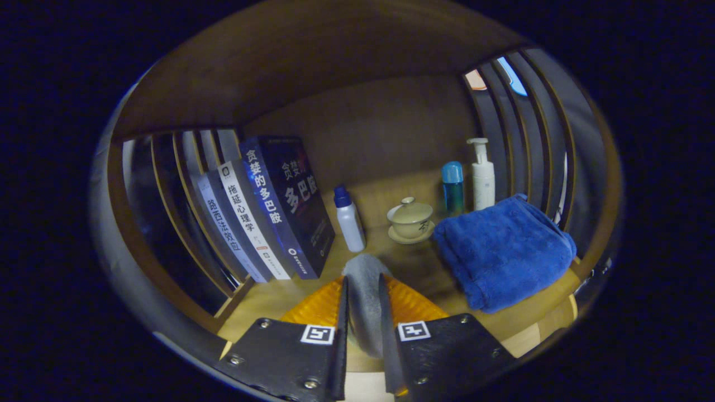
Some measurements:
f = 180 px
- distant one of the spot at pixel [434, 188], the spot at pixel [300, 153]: the spot at pixel [434, 188]
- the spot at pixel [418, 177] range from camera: 37.5cm
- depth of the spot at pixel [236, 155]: 33.5cm
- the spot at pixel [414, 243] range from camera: 32.3cm
